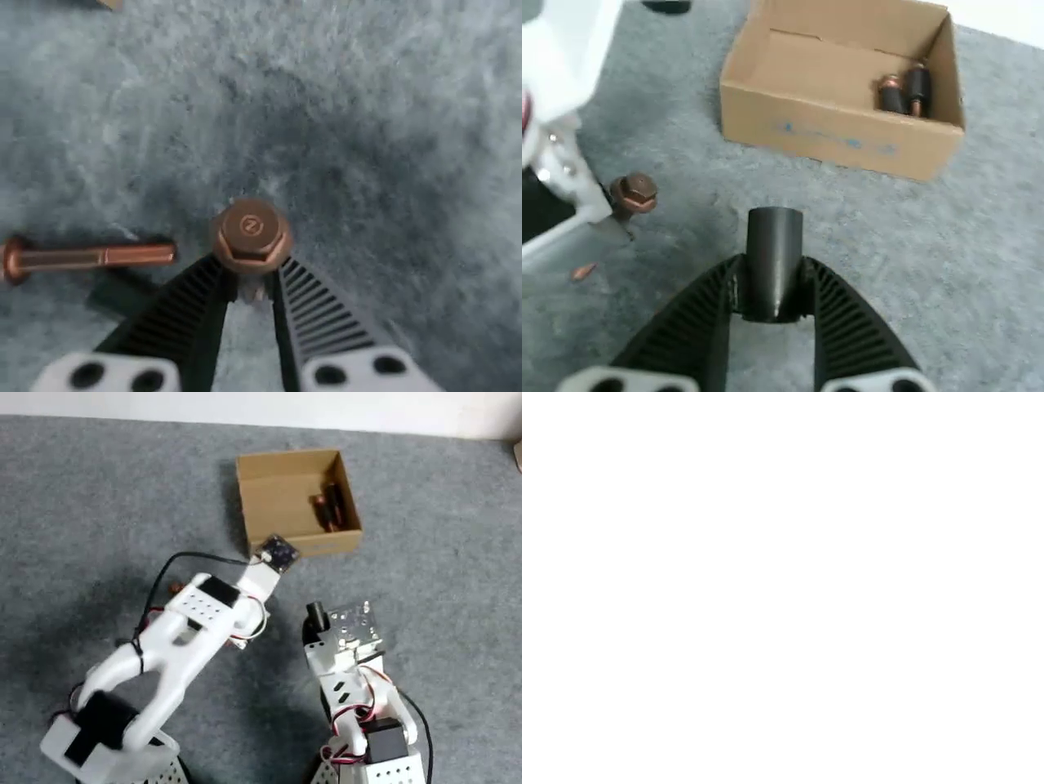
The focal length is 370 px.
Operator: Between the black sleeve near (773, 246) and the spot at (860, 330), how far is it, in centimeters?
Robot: 3.7 centimeters
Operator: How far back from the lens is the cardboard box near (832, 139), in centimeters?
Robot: 24.2 centimeters
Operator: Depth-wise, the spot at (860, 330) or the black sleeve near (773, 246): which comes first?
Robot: The spot at (860, 330)
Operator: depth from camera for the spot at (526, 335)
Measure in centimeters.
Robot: 17.6 centimeters
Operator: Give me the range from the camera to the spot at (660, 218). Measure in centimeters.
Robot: 22.1 centimeters
